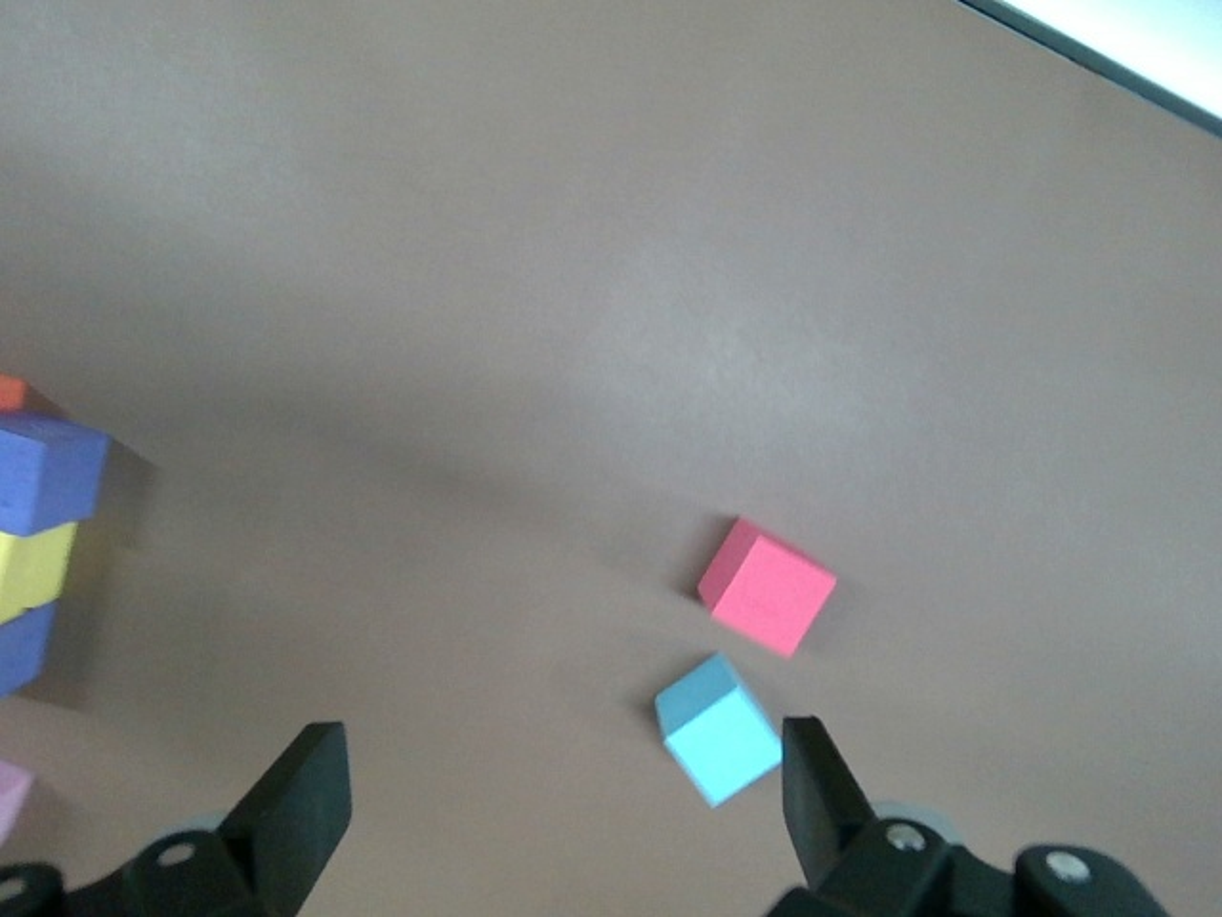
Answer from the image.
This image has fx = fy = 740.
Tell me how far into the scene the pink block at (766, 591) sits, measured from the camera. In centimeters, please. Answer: About 46cm from the camera.
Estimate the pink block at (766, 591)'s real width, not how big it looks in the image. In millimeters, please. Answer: The pink block at (766, 591): about 74mm.
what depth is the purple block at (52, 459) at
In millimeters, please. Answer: About 446mm from the camera.
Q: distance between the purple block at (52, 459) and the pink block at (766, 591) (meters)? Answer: About 0.45m, straight-line.
